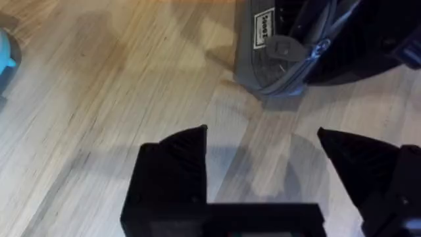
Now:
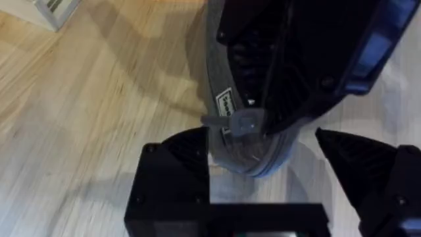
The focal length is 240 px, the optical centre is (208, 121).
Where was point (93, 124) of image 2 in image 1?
[128, 21]
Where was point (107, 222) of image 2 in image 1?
[128, 108]
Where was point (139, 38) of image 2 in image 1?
out of view
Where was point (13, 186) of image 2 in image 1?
[50, 59]
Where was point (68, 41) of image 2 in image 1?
out of view
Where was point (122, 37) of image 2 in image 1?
out of view
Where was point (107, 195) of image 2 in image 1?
[132, 85]
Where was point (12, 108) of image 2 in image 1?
out of view
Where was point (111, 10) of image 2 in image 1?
out of view
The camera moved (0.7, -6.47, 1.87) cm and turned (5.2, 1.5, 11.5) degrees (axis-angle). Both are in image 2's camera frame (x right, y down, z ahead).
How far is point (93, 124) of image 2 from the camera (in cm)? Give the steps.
Match in image 1: (128, 21)
Lens distortion: small
Without the rotation = (128, 21) rotated by (-5.2, -1.5, -11.5) degrees = (108, 63)
Shift in y = 63 - 124 = -61 px
Pixels from centre = 63 - 121 = -58 px
Depth = (focal length * move down - pixels from centre * move ahead) / shift = (240 * (-6.47) - (-58) * 1.87) / (-61) = (-1552.8 - (-108.46)) / (-61) = -1444.34 / (-61) = 23.7 cm
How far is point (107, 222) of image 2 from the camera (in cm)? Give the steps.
Match in image 1: (128, 108)
Lens distortion: small
Without the rotation = (128, 108) rotated by (-5.2, -1.5, -11.5) degrees = (122, 147)
Shift in y = 147 - 222 = -75 px
Pixels from centre = 147 - 121 = 26 px
Depth = (focal length * move down - pixels from centre * move ahead) / shift = (240 * (-6.47) - 26 * 1.87) / (-75) = (-1552.8 - 48.62) / (-75) = -1601.42 / (-75) = 21.4 cm
